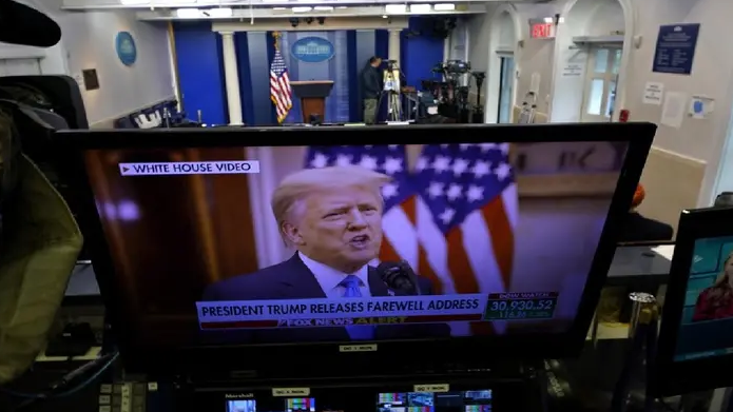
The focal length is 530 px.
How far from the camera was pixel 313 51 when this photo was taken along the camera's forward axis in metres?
9.65

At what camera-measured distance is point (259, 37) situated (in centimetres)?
939

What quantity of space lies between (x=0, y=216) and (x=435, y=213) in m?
0.69

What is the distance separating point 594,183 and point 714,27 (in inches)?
147

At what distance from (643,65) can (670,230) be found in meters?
3.66

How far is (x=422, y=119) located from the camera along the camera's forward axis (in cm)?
649

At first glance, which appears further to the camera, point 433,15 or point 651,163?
point 433,15

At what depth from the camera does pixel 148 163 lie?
727 mm

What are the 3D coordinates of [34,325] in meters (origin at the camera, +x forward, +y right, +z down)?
(0.74, -0.48, 0.17)

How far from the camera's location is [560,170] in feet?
2.58

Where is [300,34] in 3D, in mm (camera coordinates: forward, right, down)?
(9461, -1202, -3095)

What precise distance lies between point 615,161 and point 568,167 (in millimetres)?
67

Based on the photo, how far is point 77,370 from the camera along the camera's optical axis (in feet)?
3.49

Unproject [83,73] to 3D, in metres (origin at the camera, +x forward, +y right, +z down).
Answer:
(5.20, -2.85, -1.34)

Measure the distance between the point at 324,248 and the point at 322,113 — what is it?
7.31 meters

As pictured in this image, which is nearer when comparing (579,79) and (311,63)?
(579,79)

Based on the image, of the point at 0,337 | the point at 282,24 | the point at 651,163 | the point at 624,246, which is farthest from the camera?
the point at 282,24

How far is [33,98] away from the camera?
1.08 meters

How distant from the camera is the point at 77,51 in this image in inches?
202

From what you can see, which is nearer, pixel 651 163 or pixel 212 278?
pixel 212 278

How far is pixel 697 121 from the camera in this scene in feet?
12.8

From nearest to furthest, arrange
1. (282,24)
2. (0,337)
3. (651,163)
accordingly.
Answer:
(0,337) < (651,163) < (282,24)

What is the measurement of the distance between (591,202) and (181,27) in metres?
9.60
